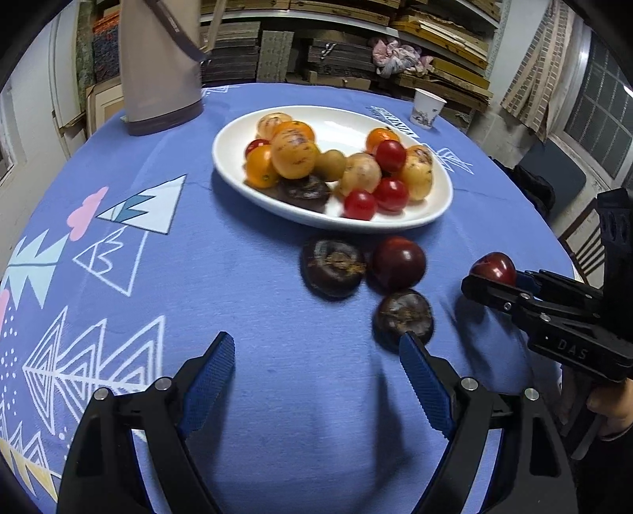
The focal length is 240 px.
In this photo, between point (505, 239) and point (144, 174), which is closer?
point (144, 174)

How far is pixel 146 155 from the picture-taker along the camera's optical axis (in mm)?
248

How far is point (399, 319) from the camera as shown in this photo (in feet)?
0.452

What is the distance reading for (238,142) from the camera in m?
0.236

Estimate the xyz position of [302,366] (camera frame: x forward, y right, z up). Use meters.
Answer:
(0.135, -0.009, -0.057)

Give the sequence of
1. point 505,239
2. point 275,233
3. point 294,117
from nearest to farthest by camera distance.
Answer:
point 275,233 → point 505,239 → point 294,117

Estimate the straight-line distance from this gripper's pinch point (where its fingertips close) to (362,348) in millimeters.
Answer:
36

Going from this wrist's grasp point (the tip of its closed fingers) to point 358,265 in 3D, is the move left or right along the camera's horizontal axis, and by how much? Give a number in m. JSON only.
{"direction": "right", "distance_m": 0.028}

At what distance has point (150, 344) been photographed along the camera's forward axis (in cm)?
12.4

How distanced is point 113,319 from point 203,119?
36.3 centimetres

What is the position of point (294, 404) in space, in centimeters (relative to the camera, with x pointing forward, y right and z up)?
(12.1, -1.3, -7.5)

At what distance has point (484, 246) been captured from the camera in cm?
22.8

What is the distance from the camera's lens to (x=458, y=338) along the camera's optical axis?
15.8 cm

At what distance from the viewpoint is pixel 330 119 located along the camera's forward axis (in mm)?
307

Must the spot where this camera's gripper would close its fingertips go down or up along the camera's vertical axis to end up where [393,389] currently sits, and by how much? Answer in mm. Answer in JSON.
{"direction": "down", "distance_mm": 39}

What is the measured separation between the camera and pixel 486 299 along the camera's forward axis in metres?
0.131

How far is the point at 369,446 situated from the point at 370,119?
379mm

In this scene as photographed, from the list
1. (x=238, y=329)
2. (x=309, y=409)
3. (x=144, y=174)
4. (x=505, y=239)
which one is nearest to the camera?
(x=309, y=409)

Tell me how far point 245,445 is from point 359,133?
37.1 cm

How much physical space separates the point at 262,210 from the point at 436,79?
149.9 centimetres

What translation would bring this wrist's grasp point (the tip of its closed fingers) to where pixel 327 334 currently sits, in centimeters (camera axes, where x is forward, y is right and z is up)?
(1.9, 0.7, -0.6)

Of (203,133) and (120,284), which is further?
(203,133)

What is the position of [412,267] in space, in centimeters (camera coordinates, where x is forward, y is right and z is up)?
(15.1, 6.2, 0.2)

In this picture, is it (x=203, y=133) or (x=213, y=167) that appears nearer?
(x=213, y=167)

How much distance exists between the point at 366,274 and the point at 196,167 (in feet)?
0.723

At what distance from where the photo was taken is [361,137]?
1.006ft

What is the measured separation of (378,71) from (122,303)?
57.74 inches
